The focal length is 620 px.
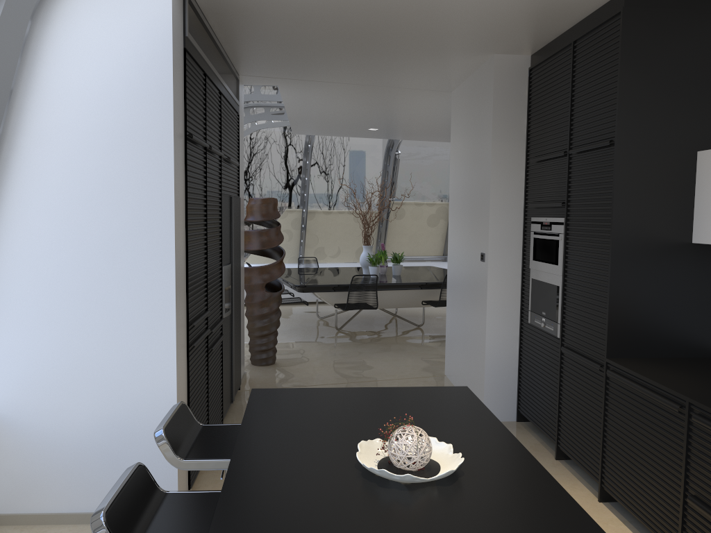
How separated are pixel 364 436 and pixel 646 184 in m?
2.28

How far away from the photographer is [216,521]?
5.25 ft

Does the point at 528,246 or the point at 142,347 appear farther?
the point at 528,246

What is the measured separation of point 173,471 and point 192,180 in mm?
1621

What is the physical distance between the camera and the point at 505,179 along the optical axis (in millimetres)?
4821

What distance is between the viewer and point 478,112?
204 inches

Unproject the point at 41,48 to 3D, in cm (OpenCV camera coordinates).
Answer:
(-157, -109, 307)

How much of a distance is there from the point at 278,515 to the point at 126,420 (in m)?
1.91

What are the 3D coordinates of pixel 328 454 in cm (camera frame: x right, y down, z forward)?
(-9, 63, 205)

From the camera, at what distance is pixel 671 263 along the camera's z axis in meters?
3.50

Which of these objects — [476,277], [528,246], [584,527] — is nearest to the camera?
[584,527]

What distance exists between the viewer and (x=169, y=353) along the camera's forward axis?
323 centimetres

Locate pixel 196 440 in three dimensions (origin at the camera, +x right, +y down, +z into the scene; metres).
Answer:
(-0.64, 0.70, 2.48)

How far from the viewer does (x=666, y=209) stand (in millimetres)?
3474

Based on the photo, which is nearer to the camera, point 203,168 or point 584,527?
point 584,527

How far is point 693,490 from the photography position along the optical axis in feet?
8.97

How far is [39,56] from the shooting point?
3.07 m

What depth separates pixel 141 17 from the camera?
308 centimetres

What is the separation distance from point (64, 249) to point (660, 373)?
124 inches

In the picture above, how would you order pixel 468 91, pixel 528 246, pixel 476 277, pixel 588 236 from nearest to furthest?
pixel 588 236 → pixel 528 246 → pixel 476 277 → pixel 468 91

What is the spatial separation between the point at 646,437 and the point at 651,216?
1219mm

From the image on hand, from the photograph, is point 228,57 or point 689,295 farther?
point 228,57

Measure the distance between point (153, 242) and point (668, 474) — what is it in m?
2.78
